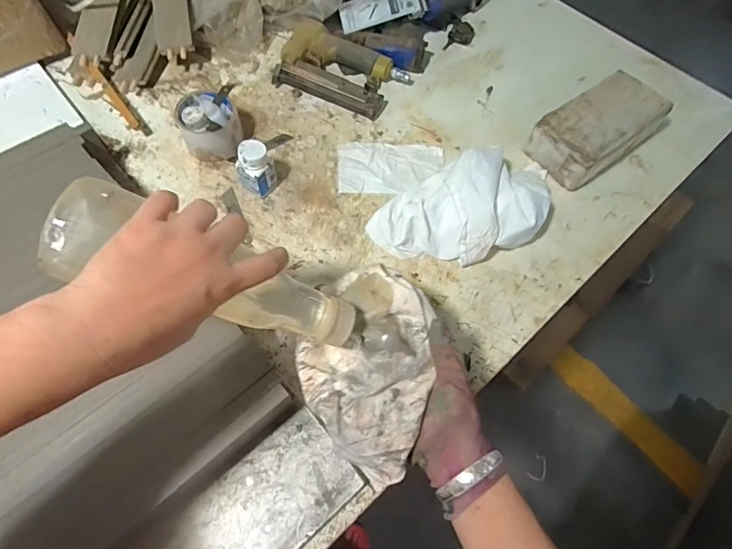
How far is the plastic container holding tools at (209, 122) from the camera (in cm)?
61.3
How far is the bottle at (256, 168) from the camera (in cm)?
57.8
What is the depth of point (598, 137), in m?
0.616
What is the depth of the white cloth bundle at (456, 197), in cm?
58.1
